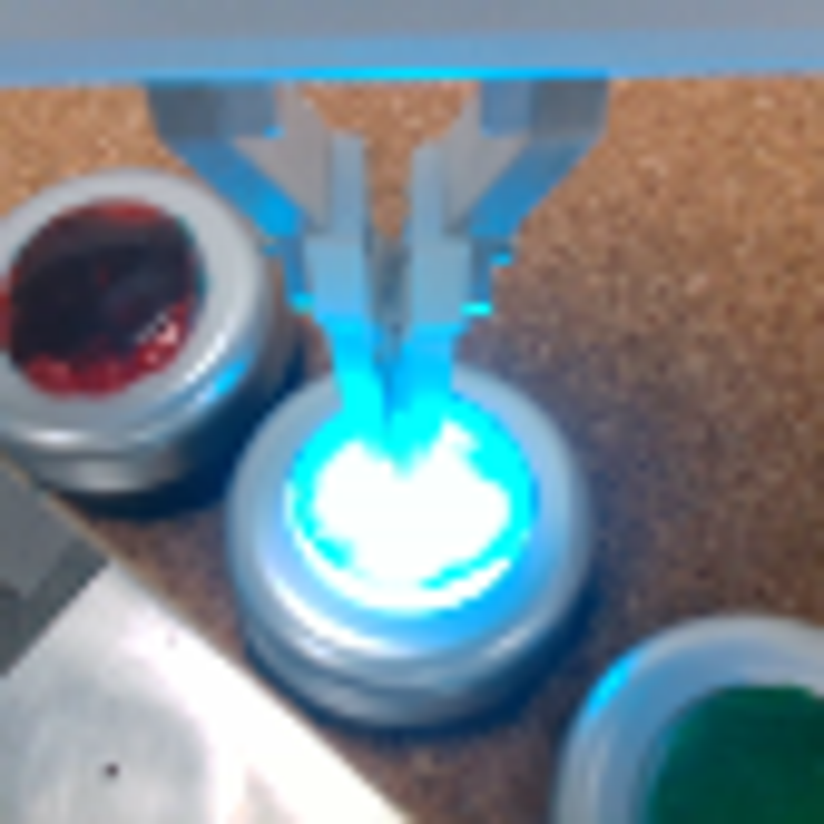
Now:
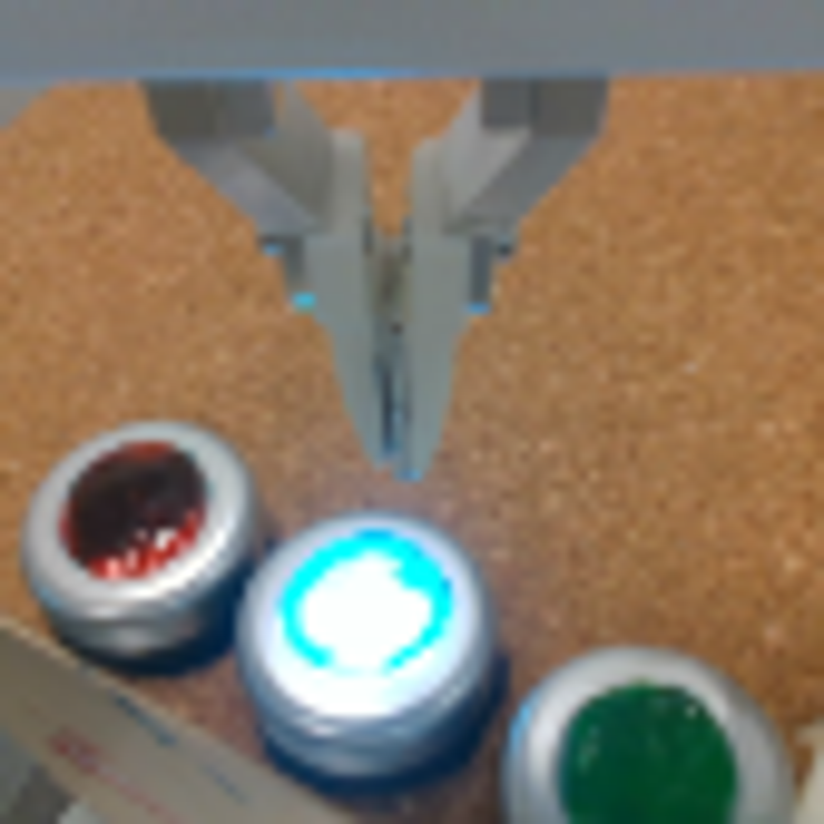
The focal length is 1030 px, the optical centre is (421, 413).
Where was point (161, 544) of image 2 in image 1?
[133, 350]
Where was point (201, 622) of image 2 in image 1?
[184, 462]
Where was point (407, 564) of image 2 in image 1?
[476, 434]
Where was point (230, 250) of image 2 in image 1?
out of view
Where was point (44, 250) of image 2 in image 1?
out of view
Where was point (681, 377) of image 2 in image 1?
out of view
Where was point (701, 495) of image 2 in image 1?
out of view
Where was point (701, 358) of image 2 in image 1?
out of view
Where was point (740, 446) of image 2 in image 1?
out of view
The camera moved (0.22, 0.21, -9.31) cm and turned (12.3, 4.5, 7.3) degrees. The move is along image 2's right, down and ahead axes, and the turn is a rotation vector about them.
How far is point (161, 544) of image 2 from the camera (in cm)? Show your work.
Same point in image 1: (133, 350)
Lens distortion: small
With the camera's turn undone = (133, 350) rotated by (-12.3, -4.5, -7.3) degrees = (47, 617)
Shift in x = 47 - 161 = -114 px
Pixels from centre = 47 - 421 = -374 px
Depth = (focal length × move right - pixels from centre × move ahead) / shift = (1030 × 0.22 - (-374) × (-9.31)) / (-114) = (226.6 - 3481.94) / (-114) = -3255.34 / (-114) = 28.6 cm
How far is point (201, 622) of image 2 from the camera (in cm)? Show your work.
Same point in image 1: (184, 462)
Lens distortion: small
With the camera's turn undone = (184, 462) rotated by (-12.3, -4.5, -7.3) degrees = (110, 730)
Shift in y = 730 - 622 = 108 px
Pixels from centre = 730 - 413 = 317 px
Depth = (focal length × move down - pixels from centre × move ahead) / shift = (1030 × 0.21 - 317 × (-9.31)) / 108 = (216.3 - (-2951.27)) / 108 = 3167.57 / 108 = 29.3 cm
